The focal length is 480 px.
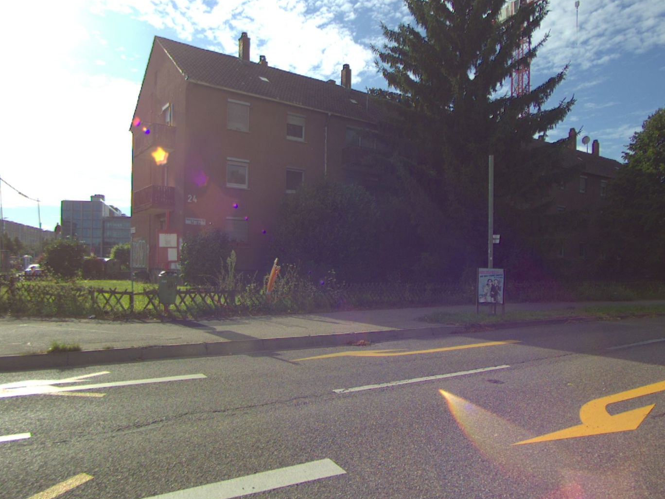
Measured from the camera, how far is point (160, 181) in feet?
79.4

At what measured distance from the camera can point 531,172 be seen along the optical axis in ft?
65.5

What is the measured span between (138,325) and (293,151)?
1796 centimetres

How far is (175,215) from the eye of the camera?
22.1m

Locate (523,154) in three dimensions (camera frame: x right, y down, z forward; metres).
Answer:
(8.61, -4.11, 22.48)

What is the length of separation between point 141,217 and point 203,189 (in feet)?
21.7

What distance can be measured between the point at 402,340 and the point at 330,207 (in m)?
12.2

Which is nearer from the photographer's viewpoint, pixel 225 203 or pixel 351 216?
pixel 351 216

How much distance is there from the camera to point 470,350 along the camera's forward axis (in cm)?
785

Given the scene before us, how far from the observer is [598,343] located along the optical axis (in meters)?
8.79

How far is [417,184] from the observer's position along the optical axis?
2012cm

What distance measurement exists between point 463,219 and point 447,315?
29.2ft

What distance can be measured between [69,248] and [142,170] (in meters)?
6.97

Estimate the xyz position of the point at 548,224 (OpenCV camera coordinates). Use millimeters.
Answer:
(8977, -1008, 20839)

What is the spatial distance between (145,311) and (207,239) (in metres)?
8.20

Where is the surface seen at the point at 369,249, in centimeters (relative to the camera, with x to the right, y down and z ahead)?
(157, 2, 2111)

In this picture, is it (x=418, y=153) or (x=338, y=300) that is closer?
(x=338, y=300)

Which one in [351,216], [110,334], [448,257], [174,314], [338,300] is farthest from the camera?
[448,257]

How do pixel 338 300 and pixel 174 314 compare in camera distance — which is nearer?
pixel 174 314

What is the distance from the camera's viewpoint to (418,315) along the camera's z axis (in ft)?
37.8

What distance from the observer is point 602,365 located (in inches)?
274

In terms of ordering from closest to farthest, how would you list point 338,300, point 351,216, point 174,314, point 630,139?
point 174,314 → point 338,300 → point 351,216 → point 630,139

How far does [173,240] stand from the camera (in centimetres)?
1093
